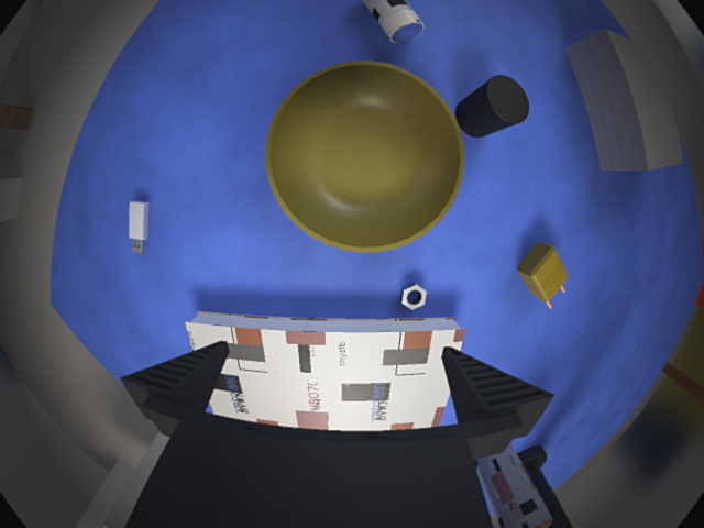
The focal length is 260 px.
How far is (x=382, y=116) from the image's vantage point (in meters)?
0.14

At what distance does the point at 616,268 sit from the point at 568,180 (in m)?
0.13

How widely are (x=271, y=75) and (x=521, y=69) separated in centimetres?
19.3

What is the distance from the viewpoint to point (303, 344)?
0.17m

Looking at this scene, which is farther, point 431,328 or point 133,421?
point 133,421

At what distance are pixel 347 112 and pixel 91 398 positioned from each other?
2595 mm

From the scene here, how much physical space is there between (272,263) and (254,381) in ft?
0.30

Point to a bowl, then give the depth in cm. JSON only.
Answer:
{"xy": [364, 156], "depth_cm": 15.2}

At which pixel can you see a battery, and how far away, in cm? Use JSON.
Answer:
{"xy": [396, 19], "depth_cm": 11.0}

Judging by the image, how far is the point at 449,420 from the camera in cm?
21.6

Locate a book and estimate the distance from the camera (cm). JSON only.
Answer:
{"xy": [330, 370], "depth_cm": 17.2}

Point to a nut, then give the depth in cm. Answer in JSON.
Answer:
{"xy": [417, 299], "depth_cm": 17.8}

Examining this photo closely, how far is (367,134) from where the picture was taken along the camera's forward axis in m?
0.15

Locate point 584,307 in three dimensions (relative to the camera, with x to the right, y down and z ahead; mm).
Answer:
(239, 45, 190)

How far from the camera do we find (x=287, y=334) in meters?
0.16

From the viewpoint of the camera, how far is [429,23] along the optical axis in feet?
0.42

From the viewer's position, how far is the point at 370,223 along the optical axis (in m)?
0.15

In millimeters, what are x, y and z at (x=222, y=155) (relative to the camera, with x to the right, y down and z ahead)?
(-88, -74, 153)

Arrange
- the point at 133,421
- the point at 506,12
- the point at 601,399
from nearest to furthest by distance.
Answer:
1. the point at 506,12
2. the point at 601,399
3. the point at 133,421

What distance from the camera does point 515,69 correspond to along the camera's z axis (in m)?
0.14

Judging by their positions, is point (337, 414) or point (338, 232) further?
point (337, 414)

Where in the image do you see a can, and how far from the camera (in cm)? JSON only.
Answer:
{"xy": [512, 492], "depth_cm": 15.9}

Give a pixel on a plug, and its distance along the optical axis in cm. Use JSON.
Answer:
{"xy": [542, 272], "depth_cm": 15.4}
